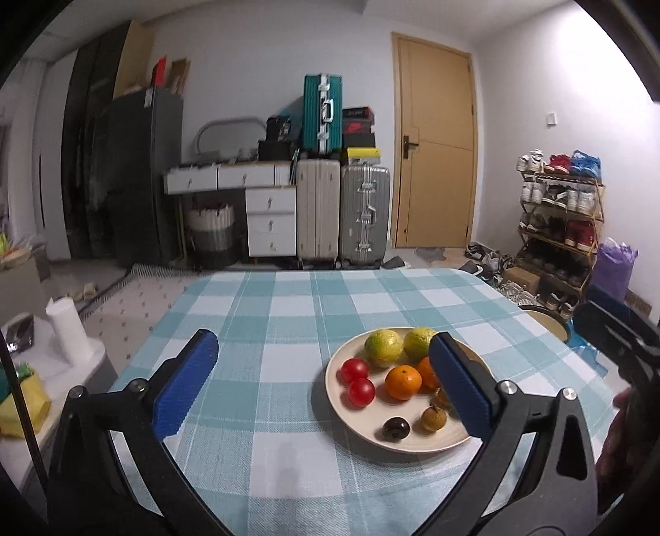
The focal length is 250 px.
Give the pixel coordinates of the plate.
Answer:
(359, 425)

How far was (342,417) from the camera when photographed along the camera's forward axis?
0.194 m

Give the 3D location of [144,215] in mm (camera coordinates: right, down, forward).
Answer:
(-1319, -313, 1526)

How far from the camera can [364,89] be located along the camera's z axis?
1846 mm

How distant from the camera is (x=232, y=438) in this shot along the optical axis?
0.186m

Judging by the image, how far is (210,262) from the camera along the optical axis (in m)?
1.707

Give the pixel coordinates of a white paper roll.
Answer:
(68, 334)

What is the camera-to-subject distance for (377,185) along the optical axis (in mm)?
1643

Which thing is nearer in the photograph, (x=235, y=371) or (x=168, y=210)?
(x=235, y=371)

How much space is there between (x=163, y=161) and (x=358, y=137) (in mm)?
1493

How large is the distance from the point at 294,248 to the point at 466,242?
182.5cm

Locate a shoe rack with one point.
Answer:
(557, 223)

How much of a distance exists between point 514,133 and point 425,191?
1.078 m

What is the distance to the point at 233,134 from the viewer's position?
181.4cm

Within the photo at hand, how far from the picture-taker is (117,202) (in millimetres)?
1465

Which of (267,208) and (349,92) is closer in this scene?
(267,208)

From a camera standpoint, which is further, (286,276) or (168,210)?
(168,210)

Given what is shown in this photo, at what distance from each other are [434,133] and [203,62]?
225.7cm

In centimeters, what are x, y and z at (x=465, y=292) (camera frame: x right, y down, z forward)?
(30.9, 7.5, 48.8)

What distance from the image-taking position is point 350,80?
71.23 inches
